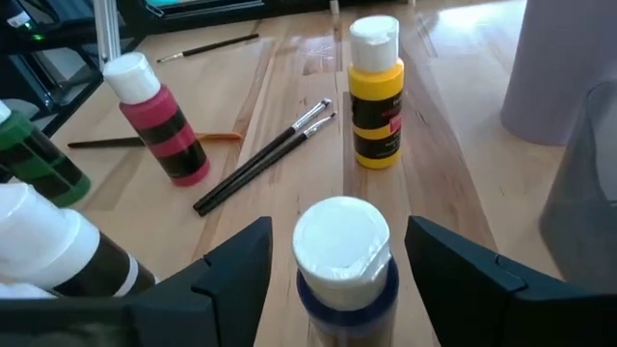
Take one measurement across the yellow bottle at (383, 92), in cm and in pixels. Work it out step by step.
Physical span ≈ 3.0 cm
Endpoints: (350, 92), (401, 92)
Span in the image = 401 − 350 = 51 px
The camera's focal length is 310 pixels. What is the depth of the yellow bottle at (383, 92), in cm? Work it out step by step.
Distance from the camera = focal length × physical span / span in the image = 310 × 3.0 / 51 = 18.2 cm
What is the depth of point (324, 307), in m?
0.090
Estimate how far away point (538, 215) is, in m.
0.184
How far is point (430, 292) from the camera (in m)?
0.087
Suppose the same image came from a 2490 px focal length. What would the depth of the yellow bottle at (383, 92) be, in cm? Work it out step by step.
Distance from the camera = focal length × physical span / span in the image = 2490 × 3.0 / 51 = 146.5 cm
